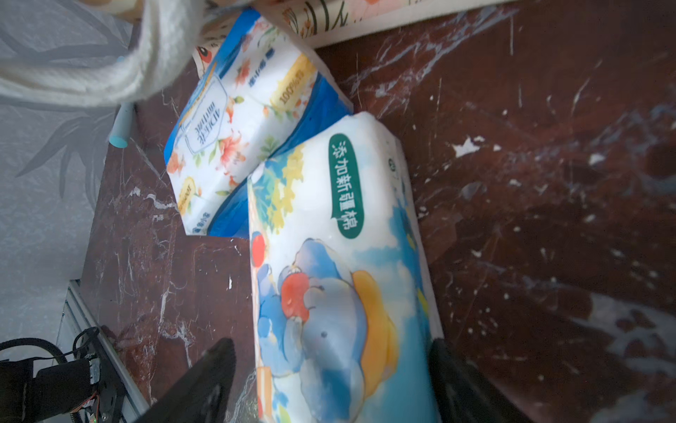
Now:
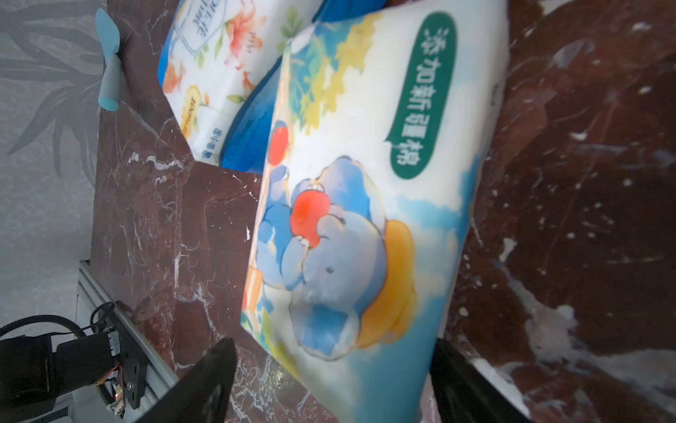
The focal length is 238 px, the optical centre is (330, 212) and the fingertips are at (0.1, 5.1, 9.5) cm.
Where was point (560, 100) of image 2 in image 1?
[465, 224]
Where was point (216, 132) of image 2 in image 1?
[205, 214]
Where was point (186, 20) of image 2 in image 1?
[190, 123]
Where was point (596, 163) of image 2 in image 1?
[487, 277]
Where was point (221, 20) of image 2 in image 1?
[216, 137]
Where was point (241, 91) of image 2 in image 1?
[227, 187]
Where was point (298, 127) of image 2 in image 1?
[270, 231]
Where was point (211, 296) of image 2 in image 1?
[192, 336]
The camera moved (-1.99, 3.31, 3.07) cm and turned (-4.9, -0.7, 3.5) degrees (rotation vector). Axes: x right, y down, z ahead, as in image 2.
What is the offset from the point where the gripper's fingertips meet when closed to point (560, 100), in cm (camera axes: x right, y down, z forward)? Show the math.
In image 1: (465, 224)
Lens distortion: small, but non-square pixels can throw off triangulation
Depth ≈ 9.8 cm
Right of the camera ≈ 9.5 cm
Down from the camera ≈ -4.3 cm
From the fingertips = (right, down, depth) − fingertips = (9.5, -4.3, 9.8) − (0.1, 5.1, 9.5) = (9.4, -9.4, 0.3) cm
If I closed now, would that point be between the fingertips? no
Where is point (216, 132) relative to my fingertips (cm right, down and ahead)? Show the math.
In image 1: (205, 214)
Lens distortion: small
Corrected for the turn = (205, 214) rotated by (4.9, 0.7, -3.5) degrees = (208, 201)
Shift in y = 201 − 132 = 69 px
Pixels from centre = 201 − 212 = -11 px
Depth = (focal length × move down − pixels from centre × move ahead) ÷ shift = (238 × 3.31 − (-11) × 3.07) ÷ 69 = (787.78 − (-33.77)) ÷ 69 = 821.55 ÷ 69 = 11.9 cm
Right of the camera ≈ -5.7 cm
Down from the camera ≈ -3.8 cm
From the fingertips = (right, down, depth) − fingertips = (-5.7, -3.8, 11.9) − (0.1, 5.1, 9.5) = (-5.8, -8.9, 2.4) cm
If I closed now, would that point be between the fingertips? no
